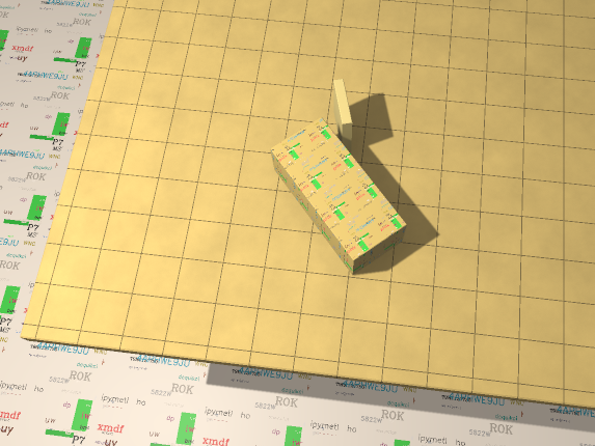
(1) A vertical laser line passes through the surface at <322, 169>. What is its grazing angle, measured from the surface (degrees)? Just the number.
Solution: 90
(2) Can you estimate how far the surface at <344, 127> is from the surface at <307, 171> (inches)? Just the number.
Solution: 3.2
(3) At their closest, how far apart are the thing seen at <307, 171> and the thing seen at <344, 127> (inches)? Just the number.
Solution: 0.4
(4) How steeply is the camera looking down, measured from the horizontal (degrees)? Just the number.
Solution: 69
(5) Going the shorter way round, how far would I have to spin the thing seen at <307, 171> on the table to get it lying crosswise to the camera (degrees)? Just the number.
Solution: 56
